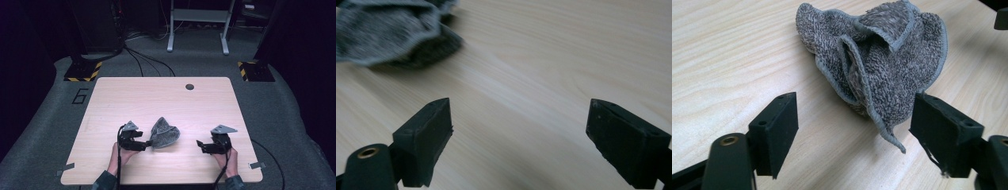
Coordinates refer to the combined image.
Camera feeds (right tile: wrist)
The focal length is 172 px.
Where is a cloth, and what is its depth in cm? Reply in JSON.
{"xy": [878, 55], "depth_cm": 13.3}
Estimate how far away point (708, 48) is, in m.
0.158
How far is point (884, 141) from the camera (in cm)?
15.4
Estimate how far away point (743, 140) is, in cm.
6.4
